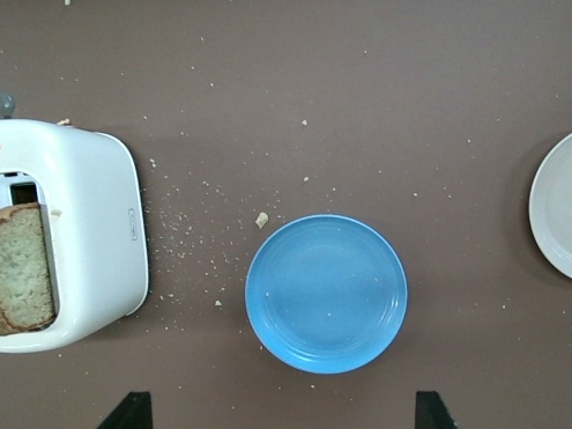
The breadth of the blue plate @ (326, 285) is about 8 in.
